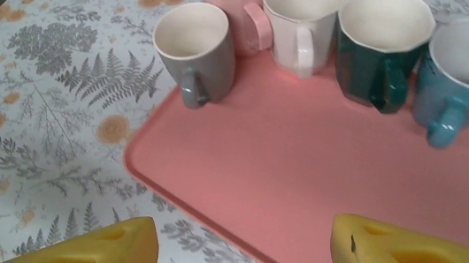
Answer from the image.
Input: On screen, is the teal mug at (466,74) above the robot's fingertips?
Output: yep
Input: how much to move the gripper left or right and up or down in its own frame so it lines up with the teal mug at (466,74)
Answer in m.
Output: right by 0.224 meters / down by 0.048 meters
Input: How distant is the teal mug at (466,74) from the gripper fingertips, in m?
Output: about 0.336 meters
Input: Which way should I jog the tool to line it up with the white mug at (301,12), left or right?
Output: right
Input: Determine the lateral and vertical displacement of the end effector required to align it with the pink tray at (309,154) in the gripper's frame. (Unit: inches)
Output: right by 3.0 inches / down by 5.4 inches
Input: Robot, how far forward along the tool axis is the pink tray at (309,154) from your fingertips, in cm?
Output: about 24.2 centimeters
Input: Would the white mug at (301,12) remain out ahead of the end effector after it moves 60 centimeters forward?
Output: nope
